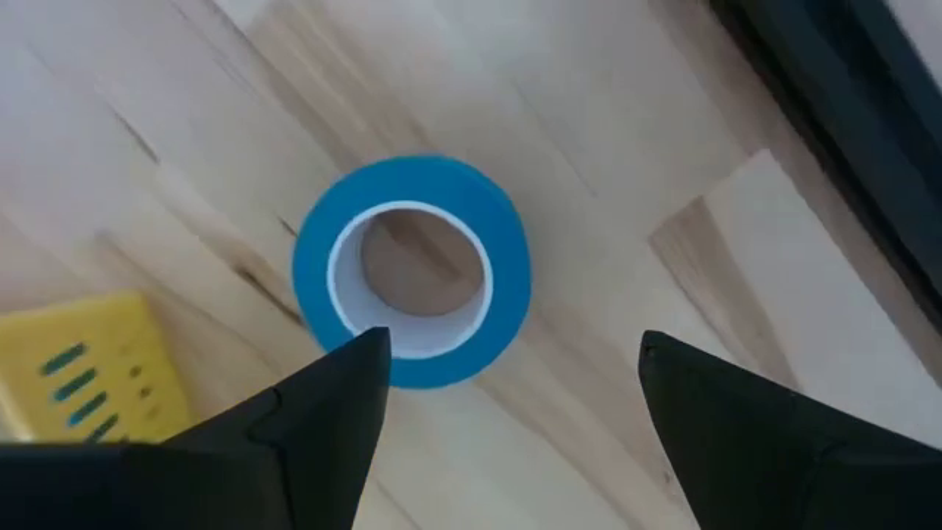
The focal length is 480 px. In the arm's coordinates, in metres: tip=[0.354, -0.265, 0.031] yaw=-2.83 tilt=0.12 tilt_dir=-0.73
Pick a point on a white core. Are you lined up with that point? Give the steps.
White core: at (411, 273)
Spot straight below the gripper: (516, 327)
Gap right in the picture ~ -0.031 m
Gap up in the picture ~ 0.007 m
Picture right, in the arm's axes = (cos(yaw), sin(yaw)) = (cos(-2.83), sin(-2.83)) = (-0.952, -0.307)
Picture up, in the arm's axes = (-sin(yaw), cos(yaw)) = (0.307, -0.952)
Move = gap right * picture right + gap up * picture up = -0.031 * (-0.952, -0.307) + 0.007 * (0.307, -0.952) = (0.032, 0.003) m
Target = tip + move = (0.354, -0.265) + (0.032, 0.003) = (0.386, -0.262) m
Length of the move = sqrt(0.032**2 + 0.003**2) = 0.032 m
Lined up (within 0.02 m)? 0.032 >= 0.02, so no
